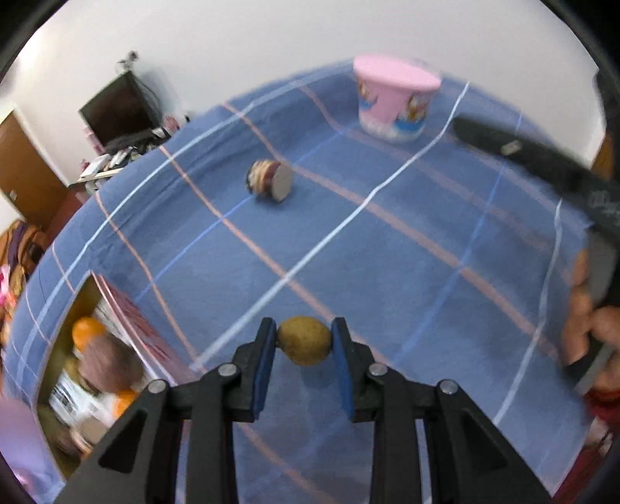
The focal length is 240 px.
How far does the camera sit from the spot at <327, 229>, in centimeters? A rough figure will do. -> Roughly 18cm from the viewpoint.
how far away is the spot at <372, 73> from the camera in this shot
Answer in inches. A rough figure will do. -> 7in.
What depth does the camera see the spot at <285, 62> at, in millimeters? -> 723mm from the camera.
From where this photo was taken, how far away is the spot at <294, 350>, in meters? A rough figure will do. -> It's roughly 0.11m from the lens.
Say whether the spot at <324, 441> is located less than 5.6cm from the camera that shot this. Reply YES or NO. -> NO.
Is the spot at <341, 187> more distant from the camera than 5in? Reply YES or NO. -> YES.
